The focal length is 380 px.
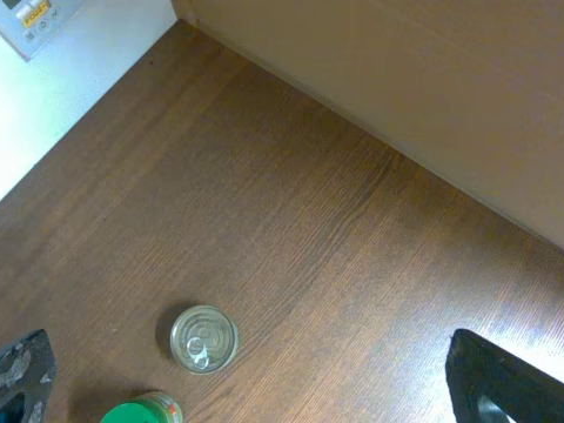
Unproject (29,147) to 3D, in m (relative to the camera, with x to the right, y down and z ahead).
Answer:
(-0.352, -0.090, 0.504)

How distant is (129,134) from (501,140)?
18.53 inches

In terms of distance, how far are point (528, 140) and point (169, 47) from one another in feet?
1.65

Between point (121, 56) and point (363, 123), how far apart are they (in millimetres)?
369

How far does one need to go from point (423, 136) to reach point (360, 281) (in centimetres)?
19.3

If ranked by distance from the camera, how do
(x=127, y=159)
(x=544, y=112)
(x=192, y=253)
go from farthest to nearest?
(x=127, y=159), (x=192, y=253), (x=544, y=112)

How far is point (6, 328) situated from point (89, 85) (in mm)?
349

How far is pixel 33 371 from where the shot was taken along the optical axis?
0.08m

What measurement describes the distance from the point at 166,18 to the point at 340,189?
38.2 cm

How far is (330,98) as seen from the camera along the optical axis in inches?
20.89

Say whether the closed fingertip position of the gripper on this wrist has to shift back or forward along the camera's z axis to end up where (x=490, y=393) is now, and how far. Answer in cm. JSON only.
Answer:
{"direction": "back", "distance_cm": 2.0}

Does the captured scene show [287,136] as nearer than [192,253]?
No

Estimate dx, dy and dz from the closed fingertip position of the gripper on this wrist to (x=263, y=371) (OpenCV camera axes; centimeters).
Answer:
(-1.4, 15.5, 35.4)

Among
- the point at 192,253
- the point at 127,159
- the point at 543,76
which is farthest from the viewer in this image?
the point at 127,159

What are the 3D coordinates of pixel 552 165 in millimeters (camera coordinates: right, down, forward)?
(264, -45, 391)

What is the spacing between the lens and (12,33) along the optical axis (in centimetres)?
38.7

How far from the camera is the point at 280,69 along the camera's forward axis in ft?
1.81

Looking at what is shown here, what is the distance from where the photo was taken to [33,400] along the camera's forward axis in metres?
0.08

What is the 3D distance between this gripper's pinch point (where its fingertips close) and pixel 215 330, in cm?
36.0

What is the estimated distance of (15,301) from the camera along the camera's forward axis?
1.551ft

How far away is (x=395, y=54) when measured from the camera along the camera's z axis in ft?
1.31

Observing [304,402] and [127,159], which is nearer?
[304,402]

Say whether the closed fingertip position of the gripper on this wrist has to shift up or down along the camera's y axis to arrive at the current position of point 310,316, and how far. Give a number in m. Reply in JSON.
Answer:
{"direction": "down", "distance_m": 0.093}

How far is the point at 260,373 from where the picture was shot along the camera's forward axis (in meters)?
0.45

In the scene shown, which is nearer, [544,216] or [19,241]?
[544,216]

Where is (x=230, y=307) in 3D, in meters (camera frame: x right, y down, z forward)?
(-0.064, 0.119, 0.471)

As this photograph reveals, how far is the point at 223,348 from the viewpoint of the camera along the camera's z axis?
42.7cm
